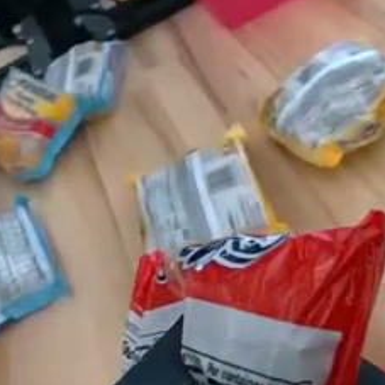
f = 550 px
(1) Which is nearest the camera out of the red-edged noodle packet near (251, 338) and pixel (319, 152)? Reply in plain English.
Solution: Between the red-edged noodle packet near (251, 338) and pixel (319, 152), the one closer to the camera is the red-edged noodle packet near (251, 338).
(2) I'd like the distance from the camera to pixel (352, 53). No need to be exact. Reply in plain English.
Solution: From the viewpoint of this photo, pixel (352, 53) is 19 inches away.
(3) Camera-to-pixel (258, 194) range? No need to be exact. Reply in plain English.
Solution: From the look of it, pixel (258, 194) is 17 inches from the camera.
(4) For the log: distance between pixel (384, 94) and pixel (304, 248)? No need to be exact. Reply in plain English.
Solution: A string stretched from pixel (384, 94) to pixel (304, 248) would measure 16 inches.
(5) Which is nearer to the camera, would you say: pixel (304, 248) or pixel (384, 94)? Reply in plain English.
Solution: In the comparison between pixel (304, 248) and pixel (384, 94), the closer to the camera is pixel (304, 248).
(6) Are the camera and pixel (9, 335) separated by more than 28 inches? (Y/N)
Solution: N
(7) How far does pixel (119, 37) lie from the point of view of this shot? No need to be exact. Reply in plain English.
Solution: From where the picture was taken, pixel (119, 37) is about 30 inches away.
